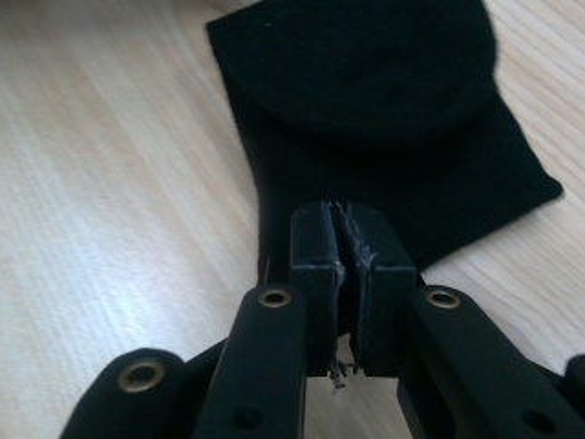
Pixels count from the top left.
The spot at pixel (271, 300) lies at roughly seven centimetres from the camera.
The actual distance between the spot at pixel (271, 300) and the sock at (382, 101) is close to seven centimetres.
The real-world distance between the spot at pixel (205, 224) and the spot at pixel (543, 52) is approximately thirteen centimetres.
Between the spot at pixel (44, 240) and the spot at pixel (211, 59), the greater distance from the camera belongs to the spot at pixel (211, 59).
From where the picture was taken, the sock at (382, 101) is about eleven centimetres away.
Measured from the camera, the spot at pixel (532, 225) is twelve centimetres away.
